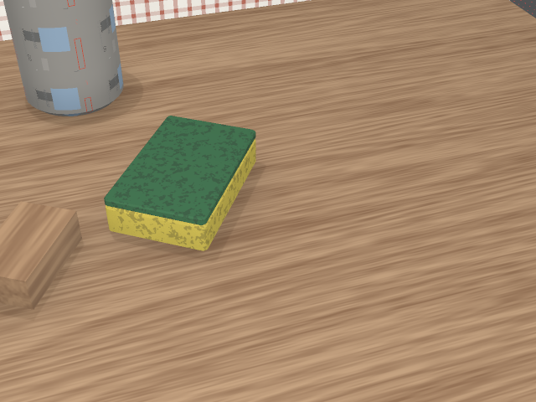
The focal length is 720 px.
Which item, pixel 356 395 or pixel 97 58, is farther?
pixel 97 58

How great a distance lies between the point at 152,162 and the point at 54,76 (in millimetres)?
138

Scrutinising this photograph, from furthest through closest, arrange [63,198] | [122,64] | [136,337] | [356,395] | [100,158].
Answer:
[122,64]
[100,158]
[63,198]
[136,337]
[356,395]

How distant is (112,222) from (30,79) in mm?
181

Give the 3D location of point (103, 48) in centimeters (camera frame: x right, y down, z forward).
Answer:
(-13.5, -12.5, 59.0)

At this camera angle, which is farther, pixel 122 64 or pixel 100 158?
pixel 122 64

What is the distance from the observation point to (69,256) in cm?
47.6

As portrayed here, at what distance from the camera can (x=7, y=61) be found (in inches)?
27.21

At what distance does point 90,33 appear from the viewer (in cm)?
57.2

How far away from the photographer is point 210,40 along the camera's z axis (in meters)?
0.729

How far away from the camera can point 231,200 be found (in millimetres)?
515

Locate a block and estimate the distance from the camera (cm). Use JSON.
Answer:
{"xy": [34, 251], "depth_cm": 44.5}

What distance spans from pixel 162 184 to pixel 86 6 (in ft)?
0.560

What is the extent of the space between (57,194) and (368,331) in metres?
0.252

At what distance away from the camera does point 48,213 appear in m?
0.474

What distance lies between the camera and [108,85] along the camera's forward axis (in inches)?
24.06

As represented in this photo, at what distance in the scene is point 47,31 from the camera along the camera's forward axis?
22.00 inches

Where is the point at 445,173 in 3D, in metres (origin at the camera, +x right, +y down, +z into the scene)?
(0.137, -0.021, 0.553)
